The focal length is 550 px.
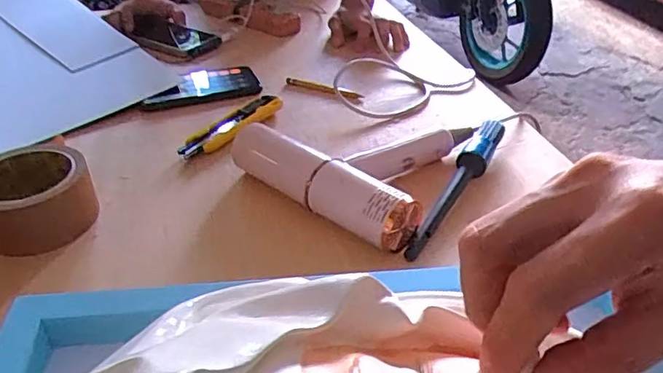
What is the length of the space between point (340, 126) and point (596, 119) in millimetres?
1857

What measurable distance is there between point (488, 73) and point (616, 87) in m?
0.581

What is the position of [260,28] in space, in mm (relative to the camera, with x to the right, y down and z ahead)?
(-111, -247, 867)

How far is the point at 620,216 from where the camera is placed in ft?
0.571

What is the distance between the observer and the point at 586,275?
6.89 inches

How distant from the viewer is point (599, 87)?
2.372m

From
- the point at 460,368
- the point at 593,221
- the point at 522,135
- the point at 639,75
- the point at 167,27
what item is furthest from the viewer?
the point at 639,75

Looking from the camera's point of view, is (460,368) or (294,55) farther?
(294,55)

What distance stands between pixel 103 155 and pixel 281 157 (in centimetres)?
19.2

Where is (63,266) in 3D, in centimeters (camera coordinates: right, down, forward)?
(-22.1, 6.6, 45.8)

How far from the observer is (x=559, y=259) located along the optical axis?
178 mm

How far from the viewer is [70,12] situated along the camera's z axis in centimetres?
81.5

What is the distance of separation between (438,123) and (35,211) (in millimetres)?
422

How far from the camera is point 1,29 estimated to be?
0.827 m

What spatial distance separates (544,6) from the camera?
2.020m

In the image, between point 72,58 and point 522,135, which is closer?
point 522,135

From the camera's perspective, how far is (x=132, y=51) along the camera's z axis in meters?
0.746

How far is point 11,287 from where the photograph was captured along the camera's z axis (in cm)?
45.3

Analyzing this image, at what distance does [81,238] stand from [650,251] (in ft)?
1.415

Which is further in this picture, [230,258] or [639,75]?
[639,75]

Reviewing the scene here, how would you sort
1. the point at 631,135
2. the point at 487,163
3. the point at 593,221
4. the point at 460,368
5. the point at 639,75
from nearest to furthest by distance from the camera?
the point at 593,221 → the point at 460,368 → the point at 487,163 → the point at 631,135 → the point at 639,75

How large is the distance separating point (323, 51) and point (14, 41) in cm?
44.6

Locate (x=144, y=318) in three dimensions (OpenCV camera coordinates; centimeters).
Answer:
(-12.1, 8.5, 35.8)
